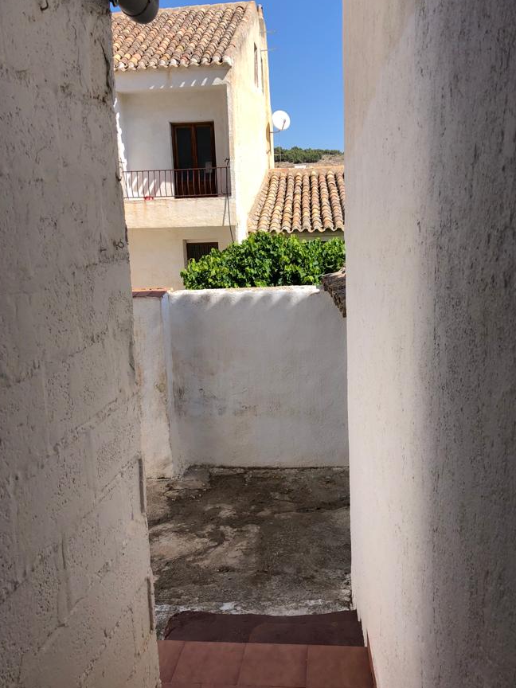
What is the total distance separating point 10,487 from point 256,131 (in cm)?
1445

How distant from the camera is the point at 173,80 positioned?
12.4 metres

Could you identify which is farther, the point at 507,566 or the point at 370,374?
the point at 370,374

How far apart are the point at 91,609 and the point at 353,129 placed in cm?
256

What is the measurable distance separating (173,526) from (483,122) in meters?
6.13

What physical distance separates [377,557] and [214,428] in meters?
5.14

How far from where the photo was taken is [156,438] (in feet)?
25.1

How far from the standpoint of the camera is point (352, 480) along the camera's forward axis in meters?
4.17

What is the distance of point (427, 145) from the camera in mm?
1512

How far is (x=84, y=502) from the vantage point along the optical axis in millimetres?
1814

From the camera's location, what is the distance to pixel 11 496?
4.74 ft

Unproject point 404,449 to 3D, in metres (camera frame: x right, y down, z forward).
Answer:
(0.46, 0.33, 2.02)

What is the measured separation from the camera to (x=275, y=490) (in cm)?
734

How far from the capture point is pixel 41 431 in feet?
5.18

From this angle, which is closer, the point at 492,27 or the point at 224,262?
the point at 492,27

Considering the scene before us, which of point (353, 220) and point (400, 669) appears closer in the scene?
point (400, 669)

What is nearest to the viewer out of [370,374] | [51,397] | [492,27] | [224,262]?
[492,27]

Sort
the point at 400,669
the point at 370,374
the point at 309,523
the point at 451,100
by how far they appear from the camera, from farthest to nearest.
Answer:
the point at 309,523
the point at 370,374
the point at 400,669
the point at 451,100

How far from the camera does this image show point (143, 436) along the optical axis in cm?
758

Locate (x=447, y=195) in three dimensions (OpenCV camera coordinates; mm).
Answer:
(385, -301, 1314)

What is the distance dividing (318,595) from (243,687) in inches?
85.6

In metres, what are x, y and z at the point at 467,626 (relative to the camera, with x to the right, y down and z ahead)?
(0.41, 0.55, 1.26)

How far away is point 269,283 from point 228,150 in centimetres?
536
